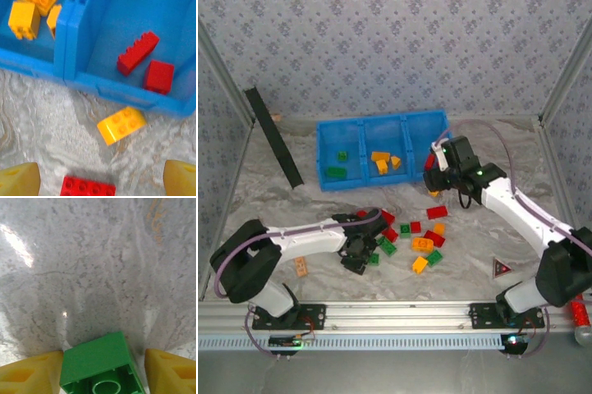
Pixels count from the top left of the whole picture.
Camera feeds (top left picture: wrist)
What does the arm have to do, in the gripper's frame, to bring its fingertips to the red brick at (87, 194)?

1.5 centimetres left, then 12.9 centimetres down, then 8.7 centimetres forward

